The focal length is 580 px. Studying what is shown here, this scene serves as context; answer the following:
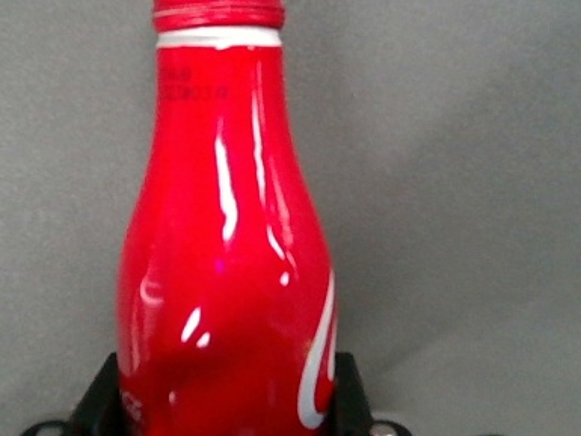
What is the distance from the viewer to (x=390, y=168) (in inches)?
6.41

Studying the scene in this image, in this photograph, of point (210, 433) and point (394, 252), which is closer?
point (210, 433)

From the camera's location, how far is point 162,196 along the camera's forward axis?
0.374ft

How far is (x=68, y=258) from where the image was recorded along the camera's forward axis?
160mm

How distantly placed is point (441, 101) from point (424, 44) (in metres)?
0.016

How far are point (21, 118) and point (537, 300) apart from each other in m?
0.156

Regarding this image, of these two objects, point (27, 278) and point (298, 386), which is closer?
point (298, 386)

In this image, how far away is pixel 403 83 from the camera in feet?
0.516

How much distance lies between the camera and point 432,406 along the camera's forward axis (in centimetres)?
18.2

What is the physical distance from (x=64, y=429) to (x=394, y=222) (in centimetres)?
10.0

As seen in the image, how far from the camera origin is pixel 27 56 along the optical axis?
145 millimetres

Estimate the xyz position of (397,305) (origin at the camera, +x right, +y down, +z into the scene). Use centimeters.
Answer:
(3.1, 2.5, 17.3)

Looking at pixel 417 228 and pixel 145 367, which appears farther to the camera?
pixel 417 228

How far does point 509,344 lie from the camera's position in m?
0.180

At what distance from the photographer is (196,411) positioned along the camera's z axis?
0.116 m

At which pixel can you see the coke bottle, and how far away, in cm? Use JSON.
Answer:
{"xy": [225, 257], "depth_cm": 11.1}

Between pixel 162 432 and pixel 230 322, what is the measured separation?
1.11 inches

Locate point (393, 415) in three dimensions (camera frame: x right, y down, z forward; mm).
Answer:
(31, 60, 181)
